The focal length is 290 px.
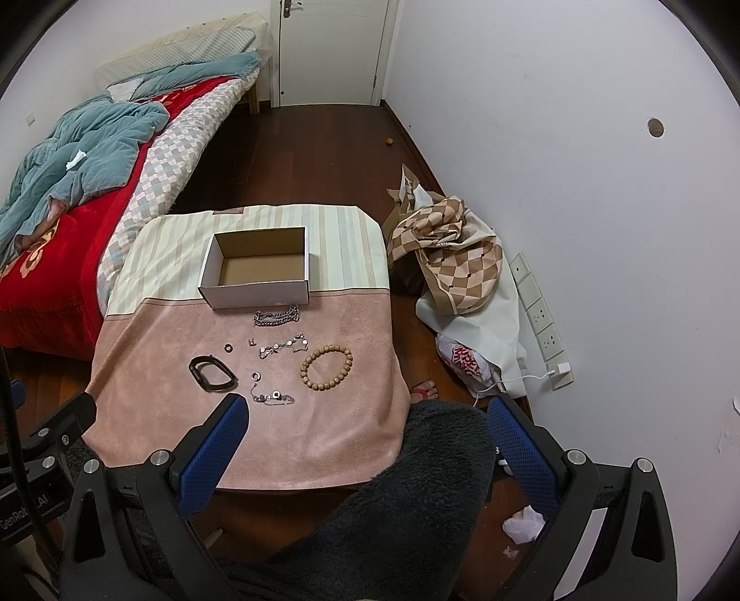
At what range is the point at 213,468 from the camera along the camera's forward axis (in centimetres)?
7.4

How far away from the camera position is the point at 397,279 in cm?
101.5

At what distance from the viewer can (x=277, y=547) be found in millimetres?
583

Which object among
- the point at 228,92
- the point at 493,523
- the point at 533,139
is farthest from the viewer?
the point at 228,92

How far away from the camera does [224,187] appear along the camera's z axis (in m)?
1.253

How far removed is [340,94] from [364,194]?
1379mm

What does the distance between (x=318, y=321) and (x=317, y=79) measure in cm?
229.8

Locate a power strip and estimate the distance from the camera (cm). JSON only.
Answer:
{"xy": [539, 319], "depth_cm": 76.0}

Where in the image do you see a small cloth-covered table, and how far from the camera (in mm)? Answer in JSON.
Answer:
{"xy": [153, 370], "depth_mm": 379}

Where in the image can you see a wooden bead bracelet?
(326, 366)

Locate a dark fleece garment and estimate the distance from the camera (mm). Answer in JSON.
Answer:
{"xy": [416, 499], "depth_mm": 279}

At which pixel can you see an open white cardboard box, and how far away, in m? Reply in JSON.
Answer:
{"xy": [259, 291], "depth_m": 0.428}

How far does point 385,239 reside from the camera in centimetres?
108.0

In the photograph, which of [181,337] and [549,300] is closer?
[181,337]

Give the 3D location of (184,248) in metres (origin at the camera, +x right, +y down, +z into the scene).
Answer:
(-0.386, -0.138, 0.498)

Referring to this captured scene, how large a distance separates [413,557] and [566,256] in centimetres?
76.2

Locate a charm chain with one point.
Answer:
[273,398]

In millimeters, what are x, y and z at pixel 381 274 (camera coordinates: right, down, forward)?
(26, -74, 532)

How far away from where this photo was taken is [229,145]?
1.472 m

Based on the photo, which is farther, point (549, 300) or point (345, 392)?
point (549, 300)

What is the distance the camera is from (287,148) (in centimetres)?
149.2

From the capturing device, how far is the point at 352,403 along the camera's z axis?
0.410 m

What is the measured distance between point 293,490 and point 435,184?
4.797 ft
